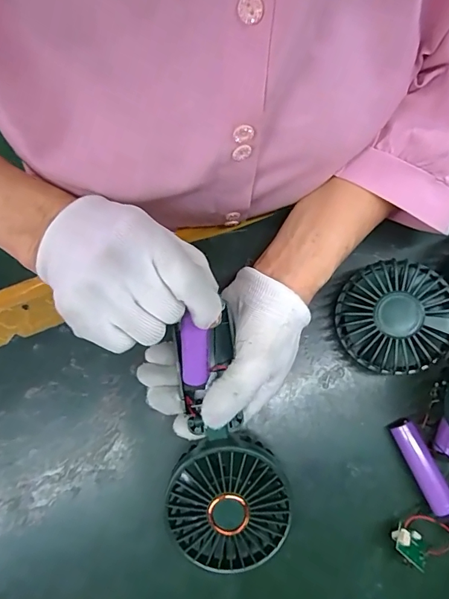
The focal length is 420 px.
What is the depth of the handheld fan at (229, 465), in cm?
29.2
